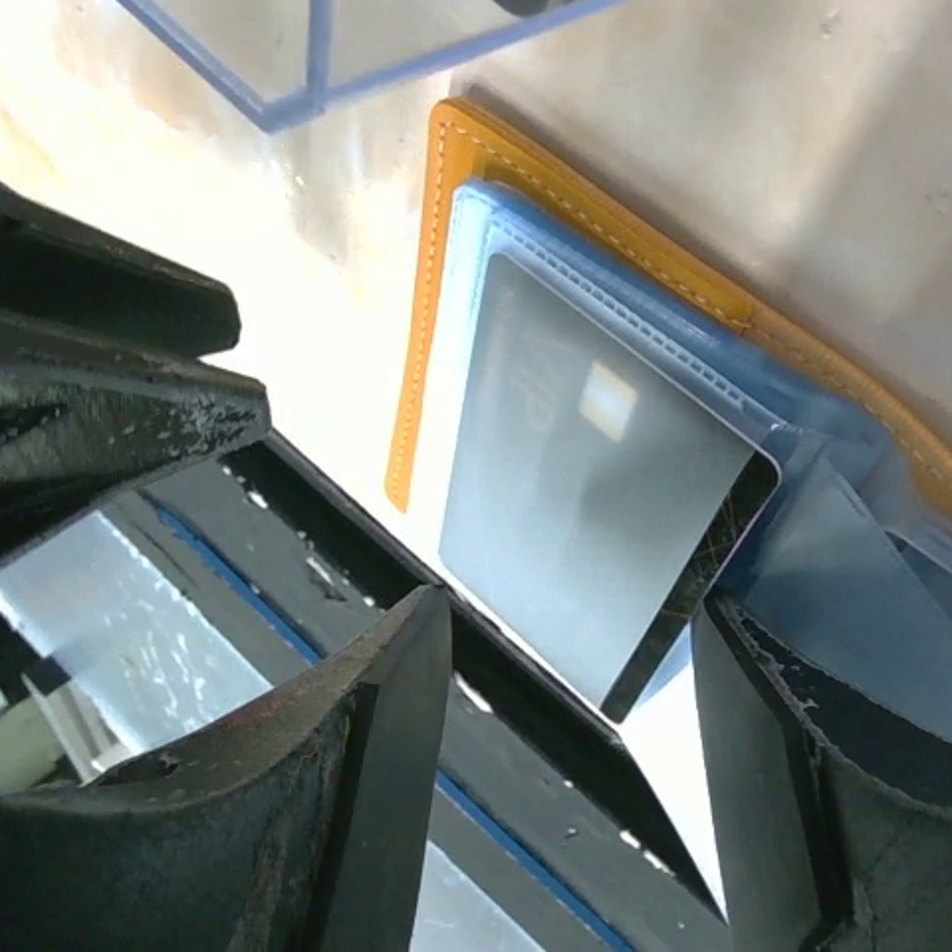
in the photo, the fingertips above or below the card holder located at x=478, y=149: below
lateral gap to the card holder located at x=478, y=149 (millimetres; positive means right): -14
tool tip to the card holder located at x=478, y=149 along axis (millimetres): 43
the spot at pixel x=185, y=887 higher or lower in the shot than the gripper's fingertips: lower
